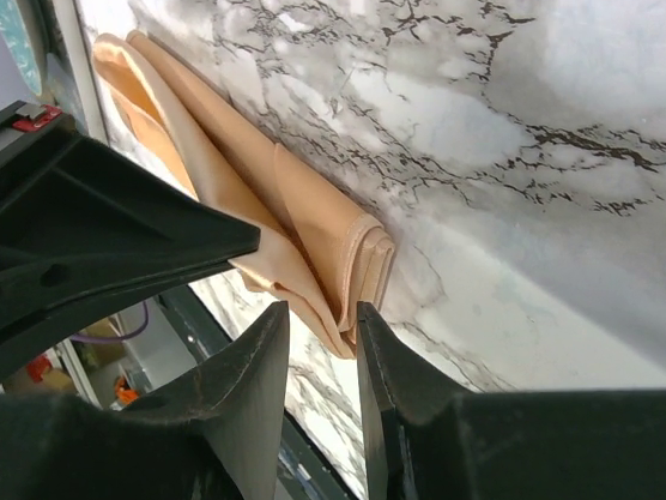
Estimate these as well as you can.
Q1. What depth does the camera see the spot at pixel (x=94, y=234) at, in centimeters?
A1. 17.0 cm

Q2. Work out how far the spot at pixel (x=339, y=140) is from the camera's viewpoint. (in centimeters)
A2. 20.1 cm

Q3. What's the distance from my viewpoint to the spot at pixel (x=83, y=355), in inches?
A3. 100.9 in

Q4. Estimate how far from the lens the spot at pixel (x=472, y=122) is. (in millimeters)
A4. 145 mm

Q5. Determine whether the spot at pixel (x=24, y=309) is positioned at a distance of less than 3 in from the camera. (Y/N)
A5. N

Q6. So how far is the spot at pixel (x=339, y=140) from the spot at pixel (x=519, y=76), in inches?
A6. 3.4 in

